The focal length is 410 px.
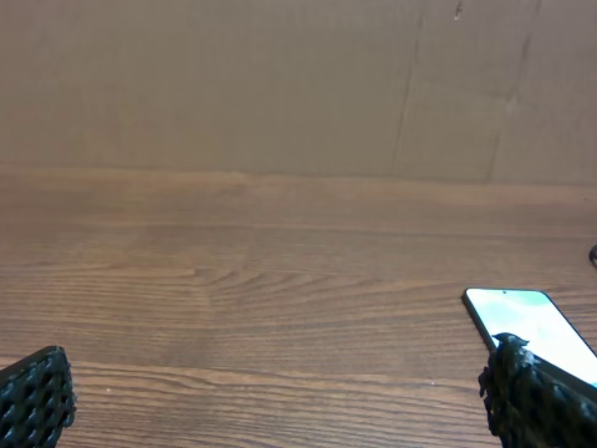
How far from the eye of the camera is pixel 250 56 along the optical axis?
21.07 inches

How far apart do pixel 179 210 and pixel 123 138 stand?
6.97 inches

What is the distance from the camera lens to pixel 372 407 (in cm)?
27.9

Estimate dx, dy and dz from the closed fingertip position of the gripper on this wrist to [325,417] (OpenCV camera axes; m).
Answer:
(0.026, 0.095, 0.175)

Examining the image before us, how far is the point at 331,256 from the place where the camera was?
430 mm

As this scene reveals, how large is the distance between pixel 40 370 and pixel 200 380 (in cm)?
23.0

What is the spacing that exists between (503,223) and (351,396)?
0.34 metres

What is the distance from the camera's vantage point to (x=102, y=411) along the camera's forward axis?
0.26 metres

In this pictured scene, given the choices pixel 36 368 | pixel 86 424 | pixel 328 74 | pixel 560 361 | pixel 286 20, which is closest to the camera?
pixel 36 368

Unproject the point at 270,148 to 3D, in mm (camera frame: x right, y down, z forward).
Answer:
(-43, -111, 597)

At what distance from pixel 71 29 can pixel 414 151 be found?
50.1 centimetres

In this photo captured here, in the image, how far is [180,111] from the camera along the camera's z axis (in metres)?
0.56

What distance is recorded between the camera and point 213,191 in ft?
1.81

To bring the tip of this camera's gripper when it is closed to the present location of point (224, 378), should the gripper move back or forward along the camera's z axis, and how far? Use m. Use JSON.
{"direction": "forward", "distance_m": 0.195}

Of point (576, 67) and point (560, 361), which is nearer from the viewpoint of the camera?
point (560, 361)

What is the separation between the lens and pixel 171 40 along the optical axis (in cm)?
52.0

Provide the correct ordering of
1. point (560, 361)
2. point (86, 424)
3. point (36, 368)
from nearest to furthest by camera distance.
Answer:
point (36, 368) < point (86, 424) < point (560, 361)

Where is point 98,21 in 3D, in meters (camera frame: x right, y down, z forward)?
(-0.261, -0.264, 0.505)

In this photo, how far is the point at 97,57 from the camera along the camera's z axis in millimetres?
526

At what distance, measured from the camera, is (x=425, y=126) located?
1.934 feet

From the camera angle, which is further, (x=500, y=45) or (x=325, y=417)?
(x=500, y=45)

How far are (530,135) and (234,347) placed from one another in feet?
1.73

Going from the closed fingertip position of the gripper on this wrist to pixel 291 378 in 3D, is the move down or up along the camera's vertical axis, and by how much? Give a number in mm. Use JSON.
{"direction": "down", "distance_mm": 79}

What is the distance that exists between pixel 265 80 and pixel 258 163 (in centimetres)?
12.1

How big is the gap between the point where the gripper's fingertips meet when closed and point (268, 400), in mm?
203

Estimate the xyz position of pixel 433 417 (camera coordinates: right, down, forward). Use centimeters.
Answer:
(9.0, 12.9, 27.6)

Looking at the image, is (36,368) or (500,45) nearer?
(36,368)
